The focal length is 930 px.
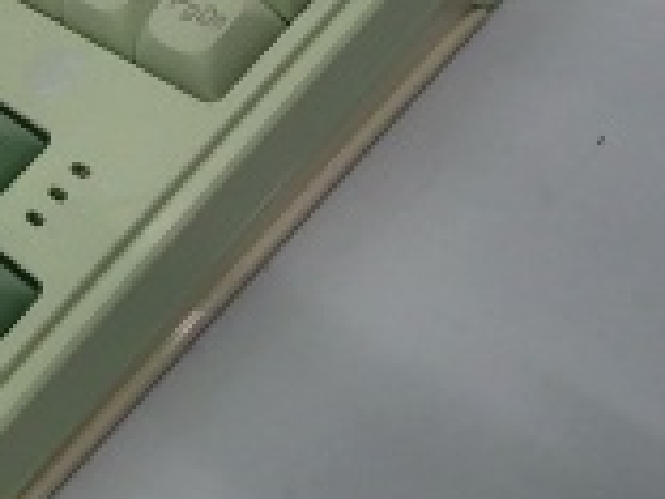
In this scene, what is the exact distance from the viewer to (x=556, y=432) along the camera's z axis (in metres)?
0.133

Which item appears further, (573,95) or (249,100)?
(573,95)

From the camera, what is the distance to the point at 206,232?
0.137 meters

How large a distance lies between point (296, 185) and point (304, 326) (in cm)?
2.3

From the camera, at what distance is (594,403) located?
134 mm

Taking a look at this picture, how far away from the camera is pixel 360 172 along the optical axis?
6.32 inches

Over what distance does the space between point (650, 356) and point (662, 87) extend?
0.051 metres

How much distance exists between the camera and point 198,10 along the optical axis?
14.0 cm

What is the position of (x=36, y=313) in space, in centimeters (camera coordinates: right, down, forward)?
(-4.1, 0.9, 12.5)

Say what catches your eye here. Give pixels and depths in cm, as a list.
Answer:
- keyboard [274, 74]: 14.0 cm

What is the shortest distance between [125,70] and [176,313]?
40mm

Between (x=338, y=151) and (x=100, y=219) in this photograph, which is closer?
(x=100, y=219)

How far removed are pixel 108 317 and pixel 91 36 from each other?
51mm

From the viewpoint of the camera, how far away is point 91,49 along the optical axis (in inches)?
5.84

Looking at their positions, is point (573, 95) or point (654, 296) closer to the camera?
point (654, 296)

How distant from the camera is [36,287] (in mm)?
129

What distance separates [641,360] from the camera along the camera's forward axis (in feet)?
0.448

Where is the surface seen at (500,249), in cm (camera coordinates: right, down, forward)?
(2.6, 0.0, 14.9)
